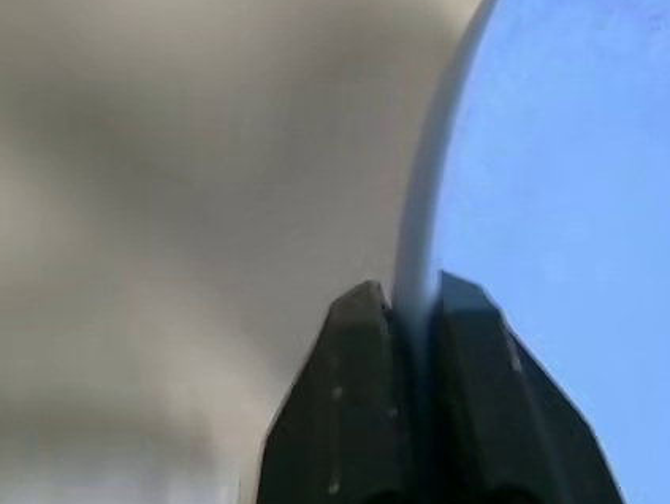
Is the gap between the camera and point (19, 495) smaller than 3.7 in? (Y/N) N
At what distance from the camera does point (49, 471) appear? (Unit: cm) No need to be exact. about 16 cm
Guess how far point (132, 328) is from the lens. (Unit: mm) about 186 mm
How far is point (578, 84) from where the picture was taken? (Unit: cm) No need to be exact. about 14 cm
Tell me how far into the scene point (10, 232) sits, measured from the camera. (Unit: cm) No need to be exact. about 17 cm
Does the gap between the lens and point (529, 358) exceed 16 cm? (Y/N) N
